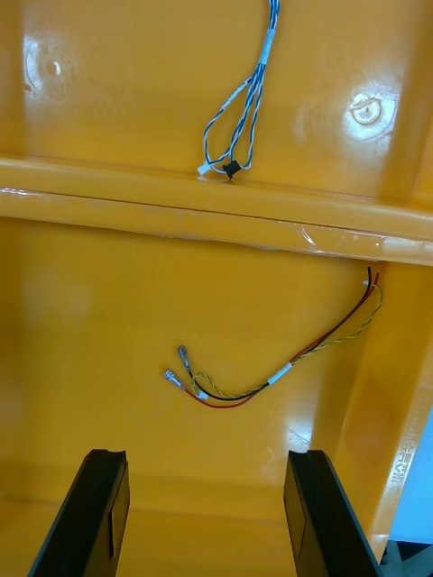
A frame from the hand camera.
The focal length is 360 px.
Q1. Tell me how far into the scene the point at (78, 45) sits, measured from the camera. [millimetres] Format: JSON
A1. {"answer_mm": 227}

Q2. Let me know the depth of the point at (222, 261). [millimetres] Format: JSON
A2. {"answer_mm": 268}

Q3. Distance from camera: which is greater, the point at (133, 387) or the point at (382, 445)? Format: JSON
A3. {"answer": "point at (133, 387)"}

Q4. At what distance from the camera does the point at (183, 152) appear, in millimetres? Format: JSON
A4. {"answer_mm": 246}

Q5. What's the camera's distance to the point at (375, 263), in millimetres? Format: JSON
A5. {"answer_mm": 270}

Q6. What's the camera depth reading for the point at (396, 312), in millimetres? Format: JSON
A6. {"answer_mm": 257}

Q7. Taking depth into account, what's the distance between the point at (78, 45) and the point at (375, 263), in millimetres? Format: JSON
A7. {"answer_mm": 256}

